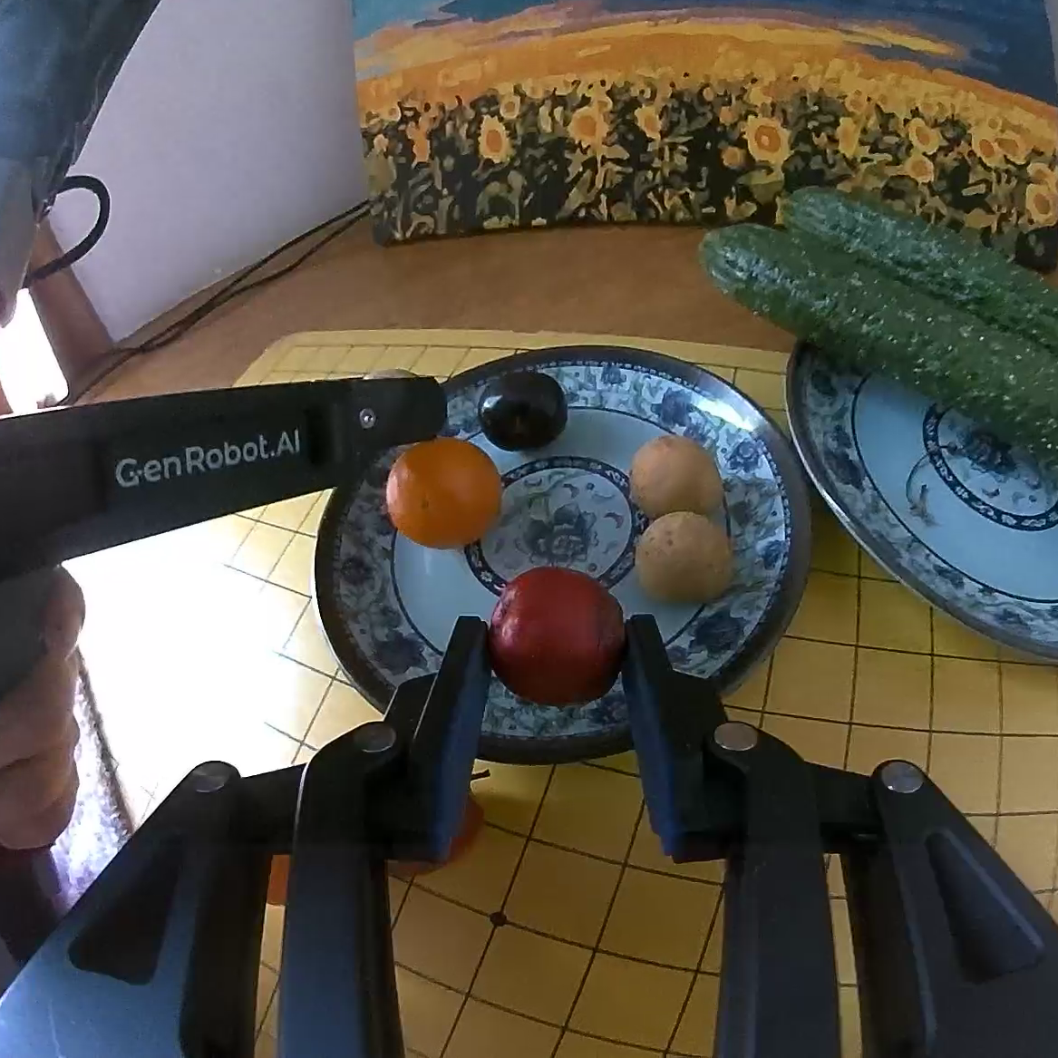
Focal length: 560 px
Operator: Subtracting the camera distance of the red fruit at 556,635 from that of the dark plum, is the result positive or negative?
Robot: positive
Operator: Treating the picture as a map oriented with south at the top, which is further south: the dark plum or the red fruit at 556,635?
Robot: the dark plum
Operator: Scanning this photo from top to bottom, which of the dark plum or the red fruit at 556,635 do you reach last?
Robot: the red fruit
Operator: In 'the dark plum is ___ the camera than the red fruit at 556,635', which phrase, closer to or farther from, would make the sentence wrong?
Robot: closer to
